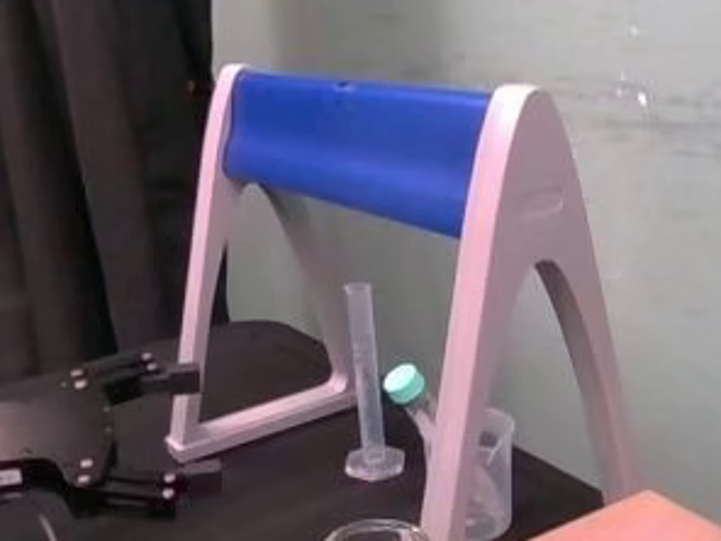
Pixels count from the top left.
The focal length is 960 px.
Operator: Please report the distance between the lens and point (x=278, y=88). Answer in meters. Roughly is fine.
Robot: 0.61 m
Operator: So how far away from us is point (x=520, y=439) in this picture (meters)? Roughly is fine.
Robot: 1.08 m
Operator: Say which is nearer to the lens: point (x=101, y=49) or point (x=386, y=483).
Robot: point (x=386, y=483)
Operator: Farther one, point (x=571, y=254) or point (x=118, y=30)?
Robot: point (x=118, y=30)
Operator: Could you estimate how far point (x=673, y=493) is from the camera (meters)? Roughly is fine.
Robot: 0.92 m
